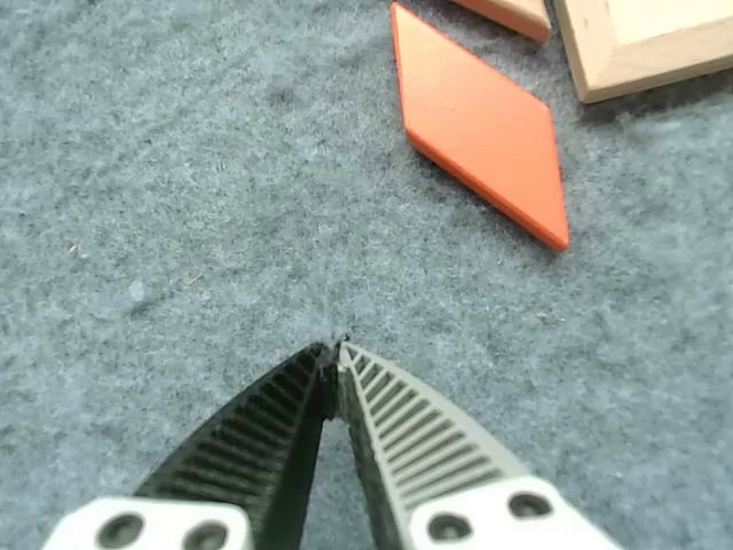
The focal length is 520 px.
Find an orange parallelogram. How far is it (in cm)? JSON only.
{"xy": [481, 122], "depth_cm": 12.5}
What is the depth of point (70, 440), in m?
0.15
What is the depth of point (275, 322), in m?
0.14
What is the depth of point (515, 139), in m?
0.12
